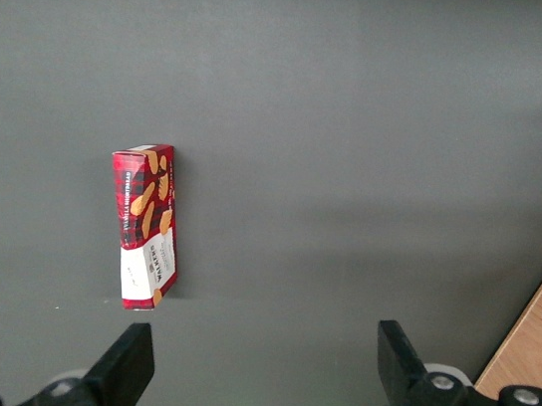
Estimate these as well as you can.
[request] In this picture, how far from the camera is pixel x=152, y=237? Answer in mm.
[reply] 496 millimeters, roughly.
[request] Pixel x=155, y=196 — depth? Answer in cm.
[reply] I'd say 49.1 centimeters.
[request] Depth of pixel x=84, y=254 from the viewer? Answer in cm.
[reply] The camera is 57.7 centimeters from pixel x=84, y=254.
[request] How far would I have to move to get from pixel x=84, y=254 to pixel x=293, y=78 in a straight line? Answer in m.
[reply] 0.392 meters or so.
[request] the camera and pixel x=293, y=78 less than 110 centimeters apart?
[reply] Yes.
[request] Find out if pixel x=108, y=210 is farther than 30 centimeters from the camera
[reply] Yes.
